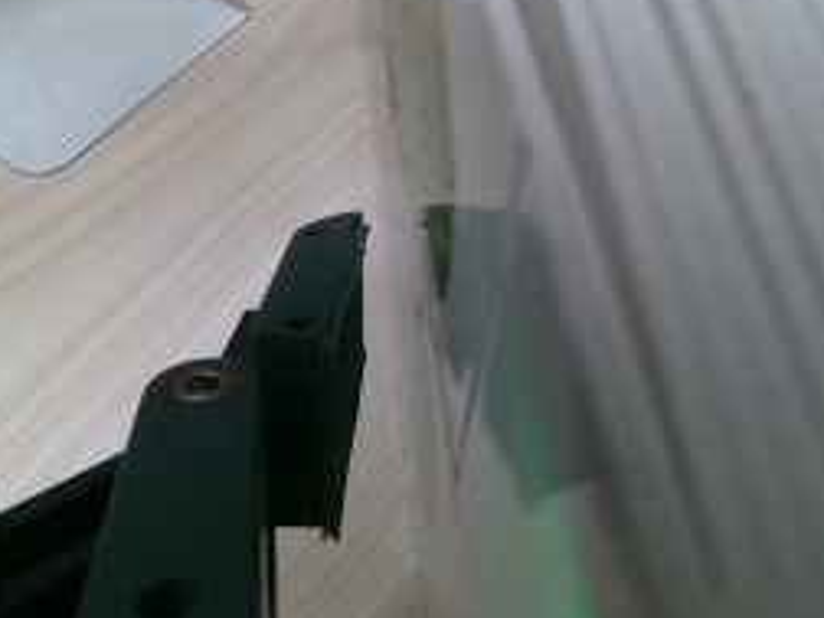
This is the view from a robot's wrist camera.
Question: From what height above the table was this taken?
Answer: about 0.144 metres

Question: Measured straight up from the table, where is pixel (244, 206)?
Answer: about 0.000 metres

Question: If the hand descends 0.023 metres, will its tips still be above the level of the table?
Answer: yes

